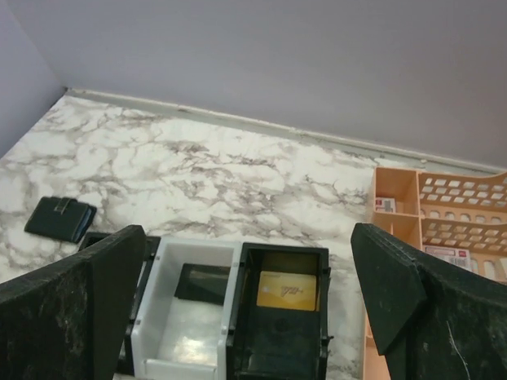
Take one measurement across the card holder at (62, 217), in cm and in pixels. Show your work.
True size ~ 7.6 cm
Edges: (55, 239), (65, 198)
Size in pixels = sqrt((65 - 55)**2 + (239 - 198)**2) = 42 px
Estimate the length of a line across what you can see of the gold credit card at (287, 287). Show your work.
True size ~ 5.1 cm
Edges: (286, 308), (289, 273)
Size in pixels = sqrt((289 - 286)**2 + (308 - 273)**2) = 35 px
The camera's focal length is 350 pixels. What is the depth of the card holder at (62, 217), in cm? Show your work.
Distance from the camera = focal length * true size / size in pixels = 350 * 7.6 / 42 = 63.3 cm
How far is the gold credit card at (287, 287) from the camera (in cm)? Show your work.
Distance from the camera = focal length * true size / size in pixels = 350 * 5.1 / 35 = 51.0 cm
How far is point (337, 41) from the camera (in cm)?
54.5
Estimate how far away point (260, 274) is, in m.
0.546
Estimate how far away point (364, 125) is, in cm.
66.4
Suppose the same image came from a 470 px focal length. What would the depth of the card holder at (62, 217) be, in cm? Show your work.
Distance from the camera = focal length * true size / size in pixels = 470 * 7.6 / 42 = 85.0 cm
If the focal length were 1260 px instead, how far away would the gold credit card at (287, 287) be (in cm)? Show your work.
Distance from the camera = focal length * true size / size in pixels = 1260 * 5.1 / 35 = 183.6 cm
